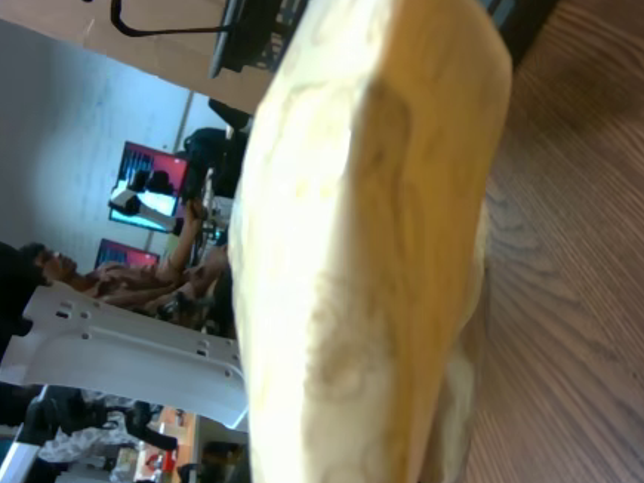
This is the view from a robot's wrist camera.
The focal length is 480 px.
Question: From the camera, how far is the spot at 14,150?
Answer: The camera is 3990 mm from the spot at 14,150.

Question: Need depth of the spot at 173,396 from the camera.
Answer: Maybe 399 mm.

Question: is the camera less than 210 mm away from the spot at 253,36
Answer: nope

